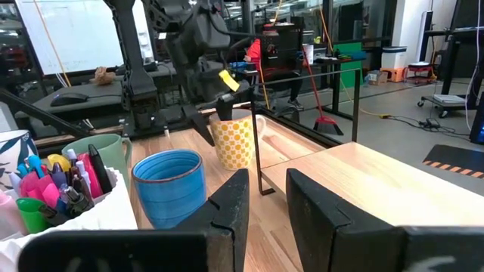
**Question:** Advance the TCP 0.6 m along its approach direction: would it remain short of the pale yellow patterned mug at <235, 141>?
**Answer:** No.

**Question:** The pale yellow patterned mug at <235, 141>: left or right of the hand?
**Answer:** Left.

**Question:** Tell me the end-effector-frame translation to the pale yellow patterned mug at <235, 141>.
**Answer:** 0.032 m to the left, 0.112 m down, 0.325 m forward.

